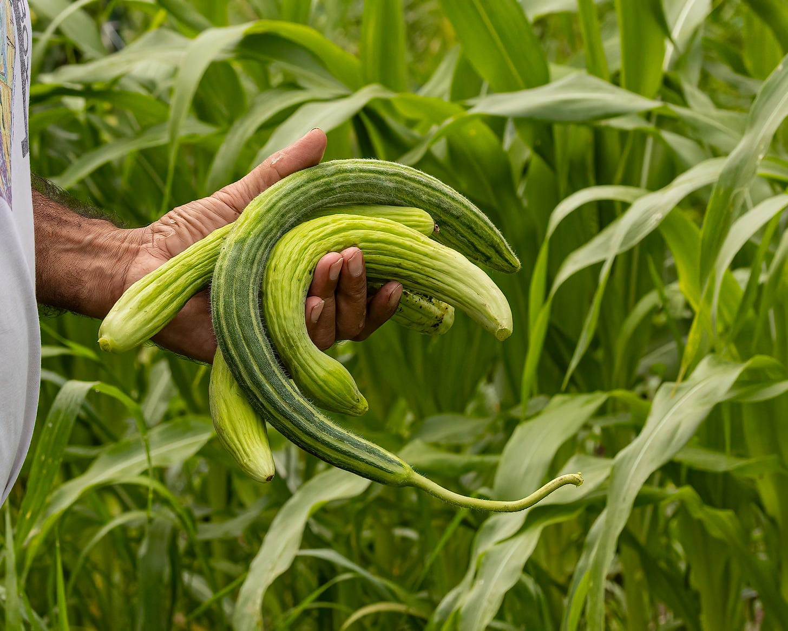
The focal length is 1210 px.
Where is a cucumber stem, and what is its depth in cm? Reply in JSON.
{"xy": [492, 503], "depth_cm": 76.2}
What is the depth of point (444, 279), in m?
0.86
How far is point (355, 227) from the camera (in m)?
0.87
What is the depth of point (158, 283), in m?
0.84
